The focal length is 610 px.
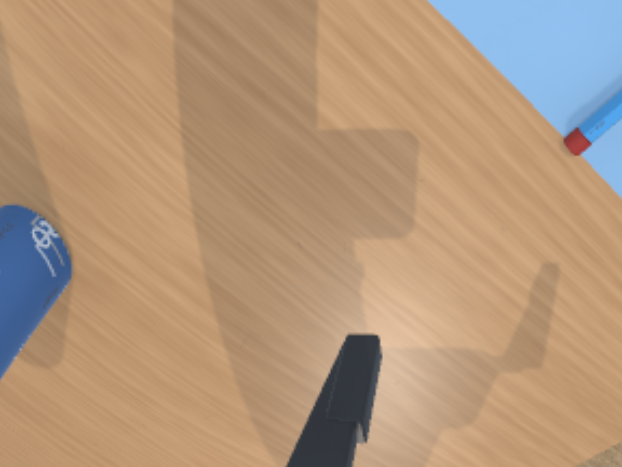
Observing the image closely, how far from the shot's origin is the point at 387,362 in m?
0.355

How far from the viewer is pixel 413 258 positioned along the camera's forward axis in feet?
1.013

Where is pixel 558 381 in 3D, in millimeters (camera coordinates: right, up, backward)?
(146, -93, -338)

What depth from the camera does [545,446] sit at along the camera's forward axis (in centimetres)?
37.5

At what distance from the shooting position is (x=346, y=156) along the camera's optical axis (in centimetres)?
28.5

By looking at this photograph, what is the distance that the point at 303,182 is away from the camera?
298 millimetres

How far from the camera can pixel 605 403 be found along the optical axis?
1.123 feet

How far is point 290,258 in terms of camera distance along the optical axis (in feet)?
1.069

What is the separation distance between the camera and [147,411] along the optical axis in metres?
0.439

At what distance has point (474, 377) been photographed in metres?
0.348

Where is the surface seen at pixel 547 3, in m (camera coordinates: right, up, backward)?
(0.094, 0.096, -0.223)
